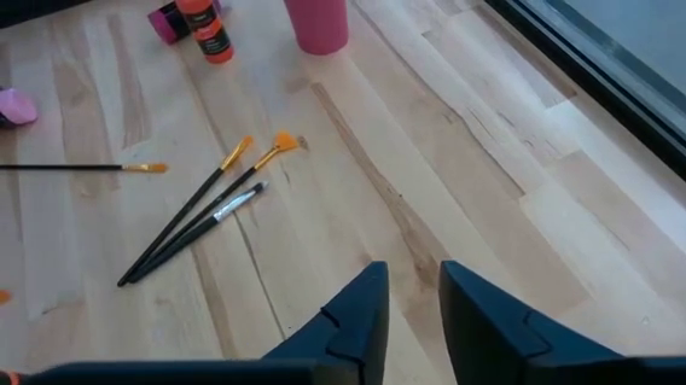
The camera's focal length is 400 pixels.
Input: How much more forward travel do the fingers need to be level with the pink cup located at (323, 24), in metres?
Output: Approximately 0.358 metres.
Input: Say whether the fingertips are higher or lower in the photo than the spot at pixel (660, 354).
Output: Higher.
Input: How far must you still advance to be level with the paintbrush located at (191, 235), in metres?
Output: Approximately 0.209 metres.
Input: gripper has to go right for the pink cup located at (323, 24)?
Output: No.
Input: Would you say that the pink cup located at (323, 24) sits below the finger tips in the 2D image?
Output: No.
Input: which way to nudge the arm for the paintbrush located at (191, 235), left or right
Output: Left.
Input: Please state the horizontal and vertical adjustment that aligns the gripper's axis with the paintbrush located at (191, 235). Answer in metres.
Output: Left 0.175 metres, down 0.078 metres.
